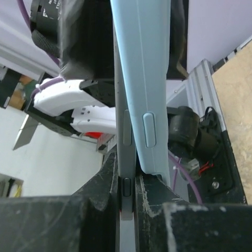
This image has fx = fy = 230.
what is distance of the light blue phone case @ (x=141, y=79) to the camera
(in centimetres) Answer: roughly 7.3 centimetres
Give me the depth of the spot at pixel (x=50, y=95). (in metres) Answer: roughly 0.397 metres
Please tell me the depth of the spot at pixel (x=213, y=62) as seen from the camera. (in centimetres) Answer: roughly 66.0 centimetres
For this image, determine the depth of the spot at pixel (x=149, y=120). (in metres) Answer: roughly 0.082 metres
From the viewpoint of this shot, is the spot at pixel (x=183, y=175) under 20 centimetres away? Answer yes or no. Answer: no
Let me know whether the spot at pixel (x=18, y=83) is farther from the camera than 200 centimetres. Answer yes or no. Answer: no
